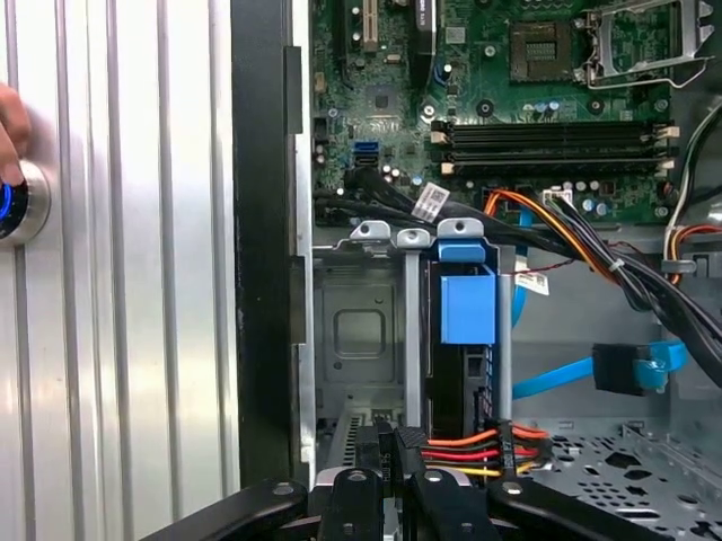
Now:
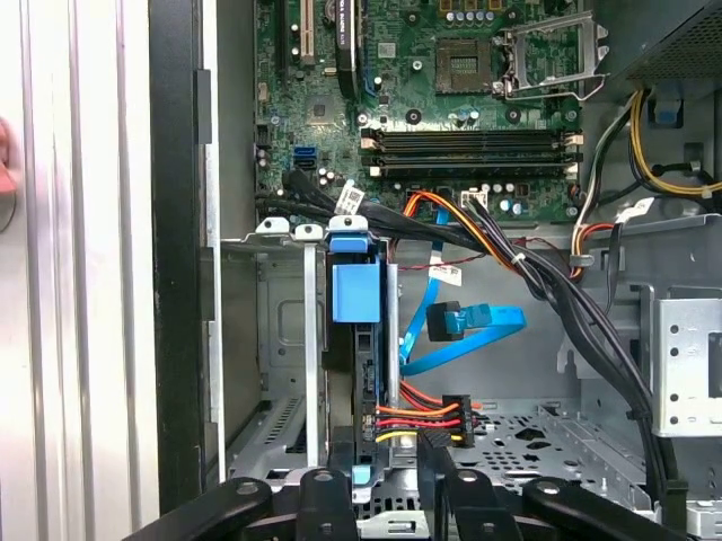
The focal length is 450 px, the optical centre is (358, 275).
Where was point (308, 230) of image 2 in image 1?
[412, 236]
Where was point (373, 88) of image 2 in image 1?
[442, 76]
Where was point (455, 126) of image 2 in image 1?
[531, 118]
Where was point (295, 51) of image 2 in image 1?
[356, 36]
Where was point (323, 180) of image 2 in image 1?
[387, 178]
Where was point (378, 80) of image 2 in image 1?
[448, 68]
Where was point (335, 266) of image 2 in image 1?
[444, 277]
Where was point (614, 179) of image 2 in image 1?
[708, 176]
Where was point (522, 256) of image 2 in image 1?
[621, 262]
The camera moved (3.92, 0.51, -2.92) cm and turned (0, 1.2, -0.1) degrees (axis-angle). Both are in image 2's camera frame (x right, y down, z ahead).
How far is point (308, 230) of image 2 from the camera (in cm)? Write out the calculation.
In image 1: (412, 236)
Lens distortion: small
With the camera's turn undone = (412, 236) rotated by (0, -1.2, 0.1) degrees = (403, 236)
Shift in x = 403 - 308 = 95 px
Pixels from centre = 403 - 358 = 45 px
Depth = (focal length · move right - pixels from centre · move ahead) / shift = (450 · 3.92 - 45 · (-2.92)) / 95 = (1764 - (-131.4)) / 95 = 1895.4 / 95 = 20.0 cm
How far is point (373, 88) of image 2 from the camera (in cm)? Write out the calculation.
In image 1: (442, 76)
Lens distortion: small
With the camera's turn undone = (442, 76) rotated by (0, -1.2, 0.1) degrees = (433, 77)
Shift in x = 433 - 373 = 60 px
Pixels from centre = 433 - 358 = 75 px
Depth = (focal length · move right - pixels from centre · move ahead) / shift = (450 · 3.92 - 75 · (-2.92)) / 60 = (1764 - (-219)) / 60 = 1983 / 60 = 33.0 cm
